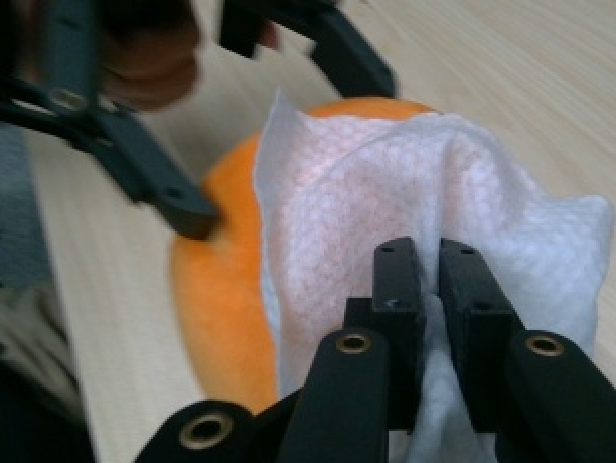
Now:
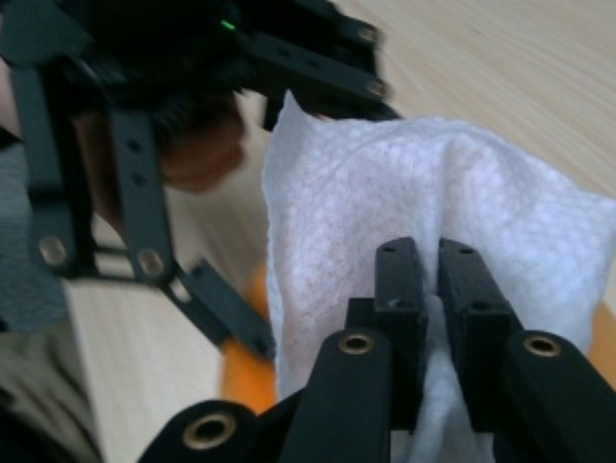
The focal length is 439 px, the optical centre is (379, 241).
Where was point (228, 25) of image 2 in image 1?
out of view
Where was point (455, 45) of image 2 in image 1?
out of view
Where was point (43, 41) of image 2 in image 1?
out of view
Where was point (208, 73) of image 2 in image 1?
out of view
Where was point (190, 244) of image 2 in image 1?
hidden
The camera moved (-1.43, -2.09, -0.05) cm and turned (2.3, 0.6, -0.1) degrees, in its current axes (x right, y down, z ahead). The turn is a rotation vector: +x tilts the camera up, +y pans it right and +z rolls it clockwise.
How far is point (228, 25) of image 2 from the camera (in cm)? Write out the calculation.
Match in image 1: out of view, so can't triangulate
Estimated depth ≈ 13.0 cm
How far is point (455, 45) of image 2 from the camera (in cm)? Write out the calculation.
Match in image 1: out of view, so can't triangulate
Estimated depth ≈ 35.8 cm
